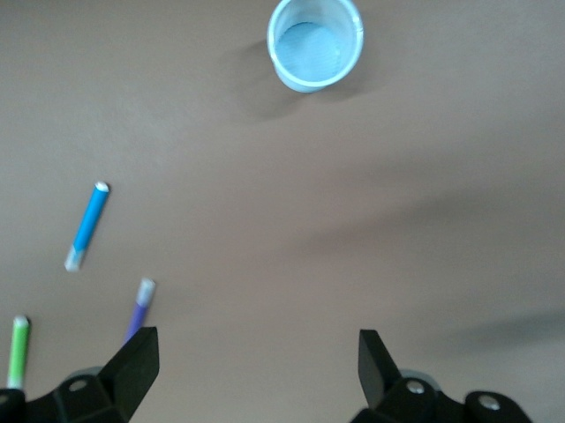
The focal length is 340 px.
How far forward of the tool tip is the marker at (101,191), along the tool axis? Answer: About 0.294 m along the axis.
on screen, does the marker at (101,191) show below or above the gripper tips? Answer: In the picture, the marker at (101,191) is above the gripper tips.
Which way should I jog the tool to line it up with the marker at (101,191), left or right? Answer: Left, I think.
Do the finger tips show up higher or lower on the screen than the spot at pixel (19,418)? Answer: The finger tips are higher in the image.
